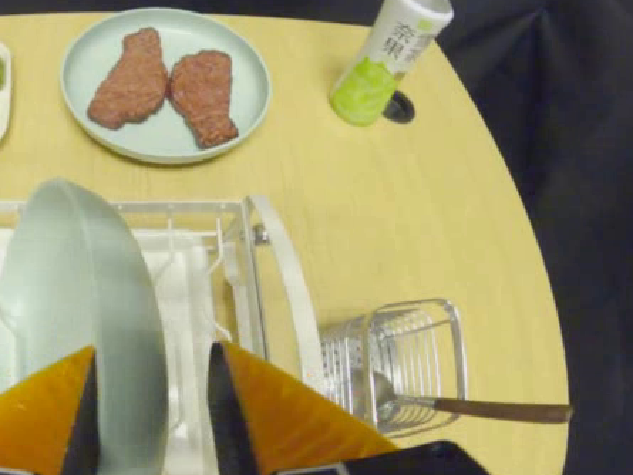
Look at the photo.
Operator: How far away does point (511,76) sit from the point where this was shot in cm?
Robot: ~91 centimetres
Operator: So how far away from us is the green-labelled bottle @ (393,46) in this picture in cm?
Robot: ~38 centimetres
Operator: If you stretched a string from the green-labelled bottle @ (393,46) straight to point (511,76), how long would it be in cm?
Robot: ~68 centimetres
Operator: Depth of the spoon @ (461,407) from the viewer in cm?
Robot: ~27 centimetres
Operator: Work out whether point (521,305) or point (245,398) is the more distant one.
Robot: Point (521,305)
